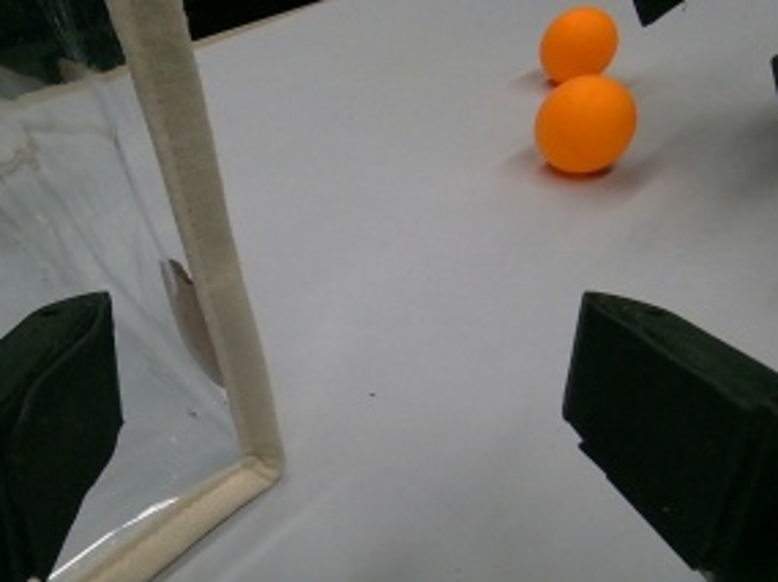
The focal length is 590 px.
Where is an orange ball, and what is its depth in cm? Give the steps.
Location: (585, 116)
Edges: (536, 125), (634, 125)
Span in pixels = 634 − 536 = 98 px
True span ≈ 3.9 cm
Distance = focal length × true span / span in pixels = 590 × 3.9 / 98 = 23.5 cm
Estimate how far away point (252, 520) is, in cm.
15.0
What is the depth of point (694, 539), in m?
0.075
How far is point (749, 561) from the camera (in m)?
0.071
